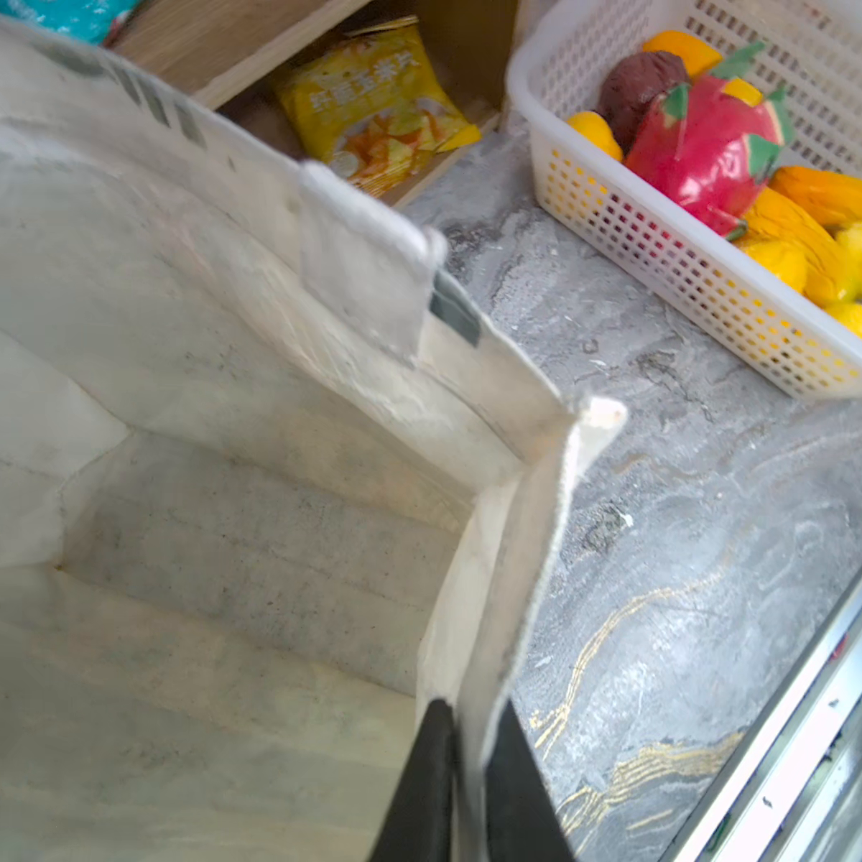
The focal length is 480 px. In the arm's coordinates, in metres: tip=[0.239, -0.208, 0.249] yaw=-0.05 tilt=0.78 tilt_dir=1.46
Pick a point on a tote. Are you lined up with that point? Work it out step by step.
Tote: at (167, 447)
Going straight down, the gripper lands at: (463, 724)
Offset right in the picture ≈ -0.183 m
Offset up in the picture ≈ 0.119 m
Picture right, in the arm's axes = (cos(yaw), sin(yaw)) = (cos(-0.05), sin(-0.05)) = (0.999, -0.050)
Picture up, in the arm's axes = (-sin(yaw), cos(yaw)) = (0.050, 0.999)
Move = offset right · picture right + offset up · picture up = -0.183 · (0.999, -0.050) + 0.119 · (0.050, 0.999) = (-0.177, 0.128) m
New position = tip + move = (0.239, -0.208) + (-0.177, 0.128) = (0.062, -0.080) m
Length of the move = √((-0.177)² + 0.128²) = 0.218 m
Lined up (within 0.02 m)? 0.218 ≥ 0.02, so no
